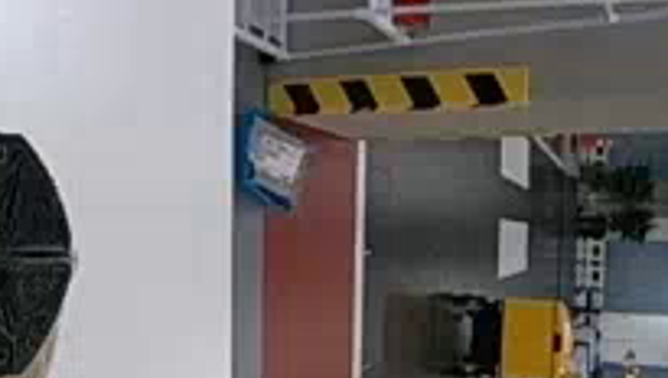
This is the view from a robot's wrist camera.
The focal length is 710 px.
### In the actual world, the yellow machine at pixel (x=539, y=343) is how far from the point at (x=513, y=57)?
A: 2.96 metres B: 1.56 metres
A: 2.96 metres

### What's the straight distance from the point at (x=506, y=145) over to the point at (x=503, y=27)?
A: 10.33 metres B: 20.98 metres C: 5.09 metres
C: 5.09 metres

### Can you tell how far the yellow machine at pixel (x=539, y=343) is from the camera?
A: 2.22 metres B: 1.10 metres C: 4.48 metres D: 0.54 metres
C: 4.48 metres

